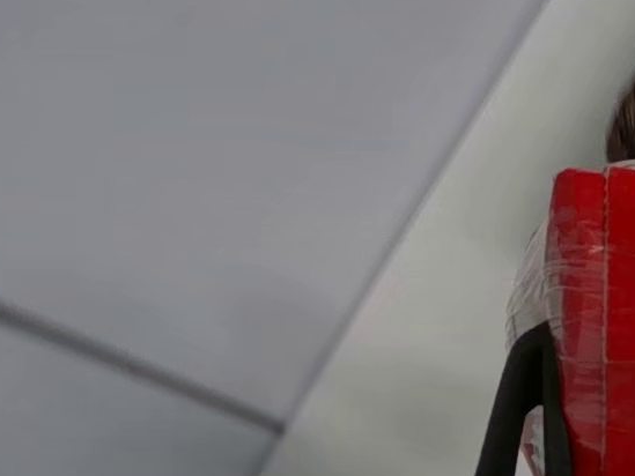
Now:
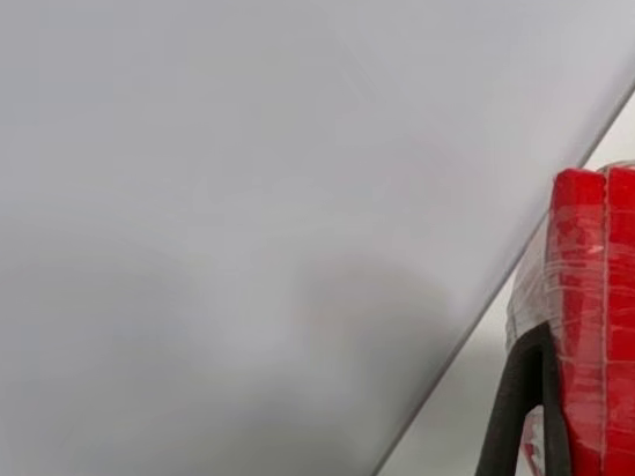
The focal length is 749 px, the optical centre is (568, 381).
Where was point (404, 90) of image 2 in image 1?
out of view
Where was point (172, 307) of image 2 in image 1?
[323, 66]
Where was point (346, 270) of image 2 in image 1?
[411, 59]
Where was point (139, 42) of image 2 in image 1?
out of view
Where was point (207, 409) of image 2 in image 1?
[340, 136]
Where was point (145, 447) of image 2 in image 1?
[310, 153]
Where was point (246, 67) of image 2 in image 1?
out of view
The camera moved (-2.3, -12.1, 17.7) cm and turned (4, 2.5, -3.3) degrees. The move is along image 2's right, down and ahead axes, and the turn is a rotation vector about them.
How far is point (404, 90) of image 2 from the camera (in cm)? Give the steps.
Same point in image 1: out of view, so can't triangulate
Depth by eye: about 24.0 cm
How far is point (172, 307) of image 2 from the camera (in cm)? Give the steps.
Same point in image 1: (323, 66)
Lens distortion: small
Without the rotation = (323, 66) rotated by (-4, -2.5, 3.3) degrees = (310, 108)
Disparity in y = 108 - 307 = -199 px
Pixels from centre = 108 - 381 = -273 px
Depth = (focal length * move down - pixels from centre * move ahead) / disparity = (749 * (-12.1) - (-273) * 17.7) / (-199) = (-9062.9 - (-4832.1)) / (-199) = -4230.8 / (-199) = 21.3 cm
